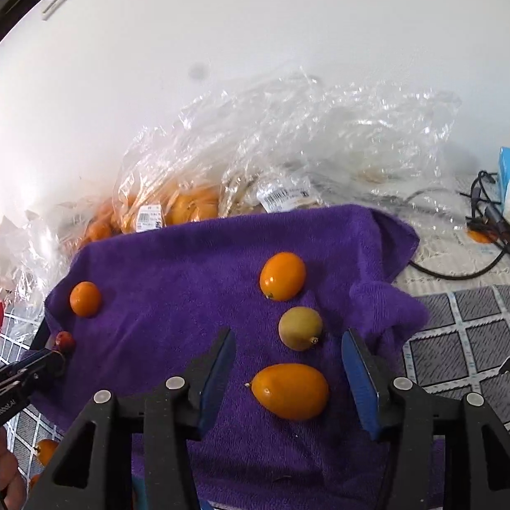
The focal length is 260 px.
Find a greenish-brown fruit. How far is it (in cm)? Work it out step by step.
Pixel: (300, 327)
Edges: (289, 348), (310, 308)
Size in the image = √((310 - 289)² + (348 - 308)²) = 45 px
Real size ≈ 2.8 cm
Distance from the camera = focal length · real size / size in the image = 260 · 2.8 / 45 = 16.2 cm
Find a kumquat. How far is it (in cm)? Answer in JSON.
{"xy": [290, 392], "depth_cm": 12.0}
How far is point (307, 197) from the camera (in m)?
0.238
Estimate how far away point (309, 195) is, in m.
0.239
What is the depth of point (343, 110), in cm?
22.1
